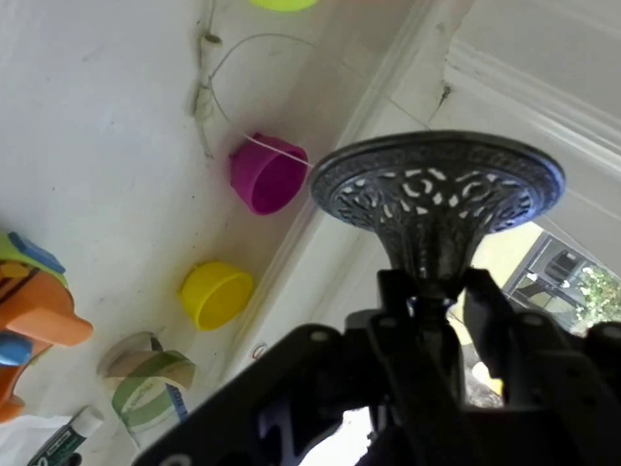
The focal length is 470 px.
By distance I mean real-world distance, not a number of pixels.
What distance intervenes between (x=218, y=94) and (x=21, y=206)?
0.441 feet

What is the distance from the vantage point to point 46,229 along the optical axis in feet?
0.944

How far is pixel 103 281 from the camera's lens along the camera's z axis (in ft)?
1.148

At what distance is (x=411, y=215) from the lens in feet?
0.504

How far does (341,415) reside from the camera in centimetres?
12.1

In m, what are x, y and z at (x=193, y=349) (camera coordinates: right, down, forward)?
(-0.114, 0.115, 0.477)

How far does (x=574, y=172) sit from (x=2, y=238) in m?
0.363

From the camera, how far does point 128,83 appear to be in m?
0.271

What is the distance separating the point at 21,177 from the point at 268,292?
0.219 meters

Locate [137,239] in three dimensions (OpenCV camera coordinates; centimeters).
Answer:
(-12.2, 0.4, 34.9)

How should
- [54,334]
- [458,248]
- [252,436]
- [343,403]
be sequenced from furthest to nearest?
[54,334], [458,248], [343,403], [252,436]

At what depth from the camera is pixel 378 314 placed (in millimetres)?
131

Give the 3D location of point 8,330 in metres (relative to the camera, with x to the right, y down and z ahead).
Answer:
(-0.141, 0.046, 0.235)

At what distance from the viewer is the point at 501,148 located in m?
0.135

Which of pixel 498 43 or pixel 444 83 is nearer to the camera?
pixel 498 43

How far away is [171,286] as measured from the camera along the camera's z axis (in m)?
0.414

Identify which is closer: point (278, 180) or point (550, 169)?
point (550, 169)

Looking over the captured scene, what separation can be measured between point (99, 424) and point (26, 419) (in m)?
0.064

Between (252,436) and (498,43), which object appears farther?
(498,43)

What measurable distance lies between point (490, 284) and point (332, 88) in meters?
0.271

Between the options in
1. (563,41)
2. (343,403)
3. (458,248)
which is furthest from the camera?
(563,41)

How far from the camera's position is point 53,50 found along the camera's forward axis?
0.760ft
